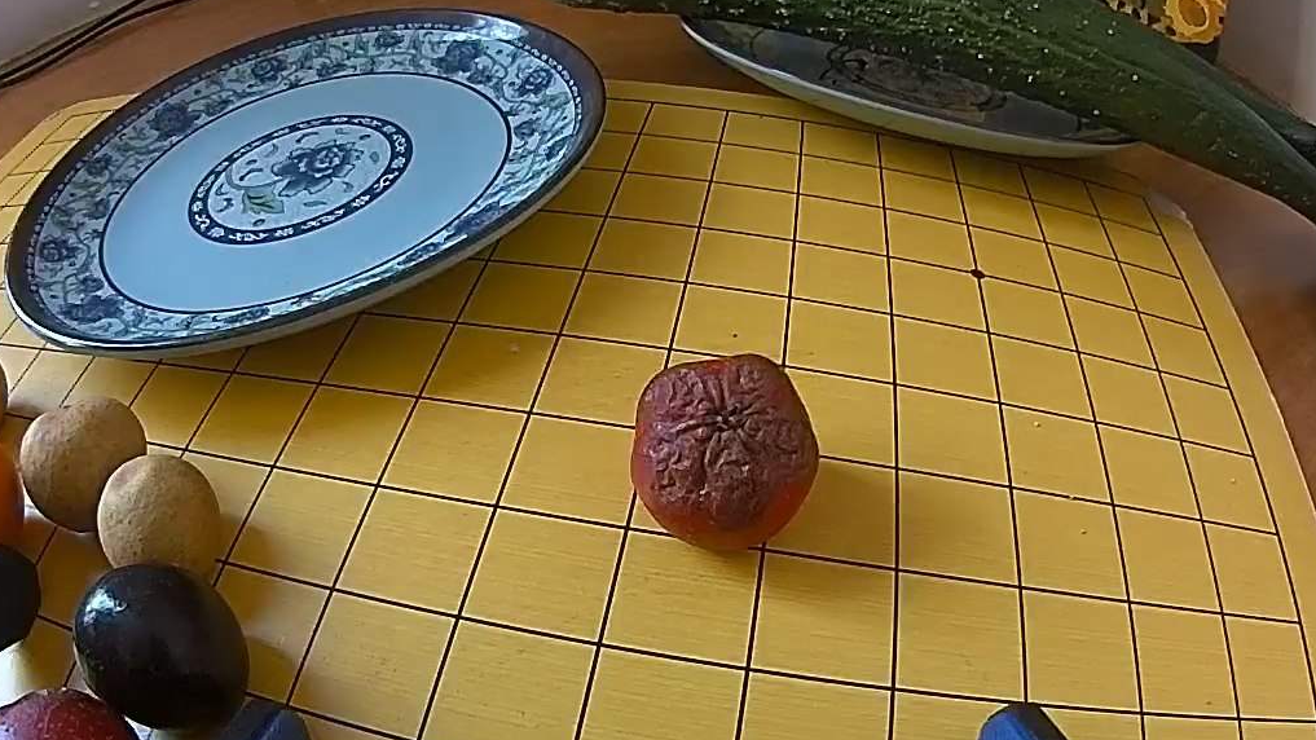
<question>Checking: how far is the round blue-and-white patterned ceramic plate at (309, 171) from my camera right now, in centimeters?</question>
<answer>19.8 cm</answer>
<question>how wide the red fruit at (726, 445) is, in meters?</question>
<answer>0.028 m</answer>
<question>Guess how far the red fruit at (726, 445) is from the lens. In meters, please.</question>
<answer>0.115 m</answer>
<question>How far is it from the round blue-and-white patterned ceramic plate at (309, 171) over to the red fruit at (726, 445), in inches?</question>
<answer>6.2 in</answer>
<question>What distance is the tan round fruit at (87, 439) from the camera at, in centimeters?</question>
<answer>11.9 cm</answer>
